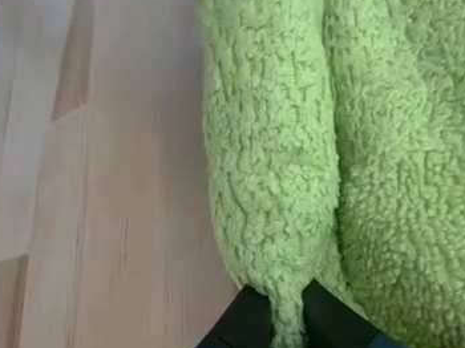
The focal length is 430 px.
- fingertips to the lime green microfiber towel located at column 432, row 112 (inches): 2.5
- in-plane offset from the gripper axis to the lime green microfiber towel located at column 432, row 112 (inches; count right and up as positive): 1.6, 1.7
